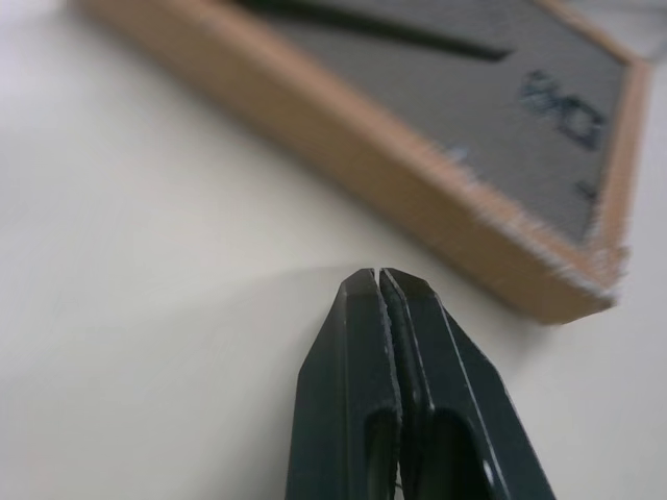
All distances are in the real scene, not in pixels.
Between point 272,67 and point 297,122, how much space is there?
0.014m

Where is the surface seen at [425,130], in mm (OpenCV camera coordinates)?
(24, -32, 107)

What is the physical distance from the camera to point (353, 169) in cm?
10.3

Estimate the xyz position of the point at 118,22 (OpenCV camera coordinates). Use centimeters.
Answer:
(-5.7, -6.1, 10.8)

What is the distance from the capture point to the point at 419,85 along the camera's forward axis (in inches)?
4.80

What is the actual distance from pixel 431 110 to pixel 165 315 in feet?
0.284

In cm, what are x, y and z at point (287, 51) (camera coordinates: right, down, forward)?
(-1.2, -5.0, 10.2)

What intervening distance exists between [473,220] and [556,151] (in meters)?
0.051

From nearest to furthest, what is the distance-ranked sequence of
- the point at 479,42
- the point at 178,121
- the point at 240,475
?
1. the point at 240,475
2. the point at 178,121
3. the point at 479,42

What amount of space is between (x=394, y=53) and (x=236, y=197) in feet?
0.222

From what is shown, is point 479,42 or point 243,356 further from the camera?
point 479,42

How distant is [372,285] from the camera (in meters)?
0.078

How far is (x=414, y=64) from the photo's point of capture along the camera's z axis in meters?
0.127

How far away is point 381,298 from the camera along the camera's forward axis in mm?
75

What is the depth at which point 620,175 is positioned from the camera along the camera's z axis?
129 millimetres

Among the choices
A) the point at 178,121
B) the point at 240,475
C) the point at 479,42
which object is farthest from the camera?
the point at 479,42

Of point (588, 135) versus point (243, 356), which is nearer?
point (243, 356)

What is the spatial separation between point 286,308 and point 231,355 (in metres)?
0.015

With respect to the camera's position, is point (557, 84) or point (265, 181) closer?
point (265, 181)

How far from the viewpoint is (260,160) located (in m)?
0.108

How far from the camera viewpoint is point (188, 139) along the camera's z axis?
0.336 ft

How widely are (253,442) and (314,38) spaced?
0.330ft

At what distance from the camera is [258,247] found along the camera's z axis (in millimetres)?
97
